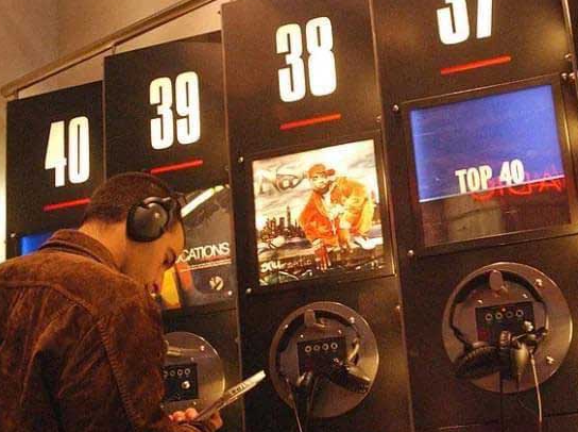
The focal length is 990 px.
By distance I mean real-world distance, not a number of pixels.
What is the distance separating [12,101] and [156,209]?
1871mm

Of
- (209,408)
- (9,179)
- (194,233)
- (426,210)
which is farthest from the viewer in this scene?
(9,179)

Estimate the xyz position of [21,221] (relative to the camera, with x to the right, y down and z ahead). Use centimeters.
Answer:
(-103, 2, 391)

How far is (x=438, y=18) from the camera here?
290 centimetres

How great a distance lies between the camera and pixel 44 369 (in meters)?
2.01

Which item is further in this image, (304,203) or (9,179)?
(9,179)

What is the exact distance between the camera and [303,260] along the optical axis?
2.97m

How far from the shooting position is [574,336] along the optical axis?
99.8 inches

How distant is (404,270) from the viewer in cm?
274

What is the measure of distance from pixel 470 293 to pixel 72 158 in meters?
1.84

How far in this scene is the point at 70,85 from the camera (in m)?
4.56

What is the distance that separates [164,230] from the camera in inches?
97.5

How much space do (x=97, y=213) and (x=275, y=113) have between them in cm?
90

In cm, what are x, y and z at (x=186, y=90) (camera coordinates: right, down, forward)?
(-36, -44, 353)

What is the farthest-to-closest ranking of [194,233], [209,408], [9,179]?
[9,179]
[194,233]
[209,408]

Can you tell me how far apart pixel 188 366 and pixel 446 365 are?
954 millimetres

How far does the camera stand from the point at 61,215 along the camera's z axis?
381cm

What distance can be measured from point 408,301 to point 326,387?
361 millimetres

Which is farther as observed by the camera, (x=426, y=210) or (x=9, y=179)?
(x=9, y=179)

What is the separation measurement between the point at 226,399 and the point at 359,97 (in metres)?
1.15

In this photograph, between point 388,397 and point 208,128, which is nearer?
point 388,397

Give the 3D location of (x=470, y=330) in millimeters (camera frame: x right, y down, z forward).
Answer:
(485, 306, 2613)

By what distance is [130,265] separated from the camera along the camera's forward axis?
7.98 feet
